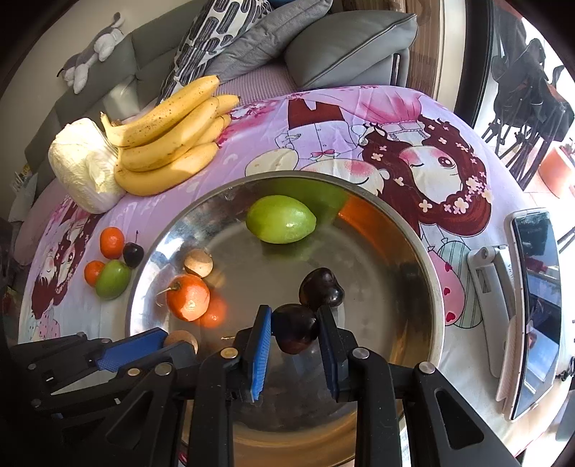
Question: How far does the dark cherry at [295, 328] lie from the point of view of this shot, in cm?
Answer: 11.0 centimetres

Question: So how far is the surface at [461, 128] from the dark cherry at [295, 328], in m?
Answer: 0.358 metres

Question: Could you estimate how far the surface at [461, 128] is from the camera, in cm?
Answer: 21.8 centimetres

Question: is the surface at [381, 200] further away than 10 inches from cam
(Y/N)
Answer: N

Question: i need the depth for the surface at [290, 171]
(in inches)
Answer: 7.1 inches

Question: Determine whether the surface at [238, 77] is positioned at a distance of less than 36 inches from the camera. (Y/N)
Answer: Y

